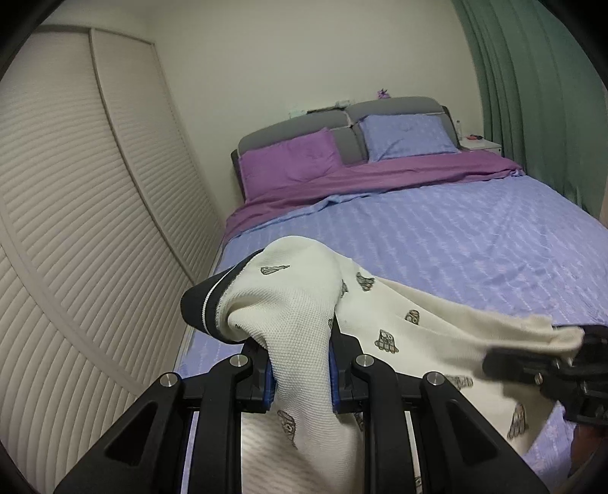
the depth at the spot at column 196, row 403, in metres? 0.062 metres
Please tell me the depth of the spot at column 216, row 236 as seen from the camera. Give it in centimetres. 210.2 centimetres
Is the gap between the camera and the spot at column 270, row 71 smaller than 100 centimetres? no
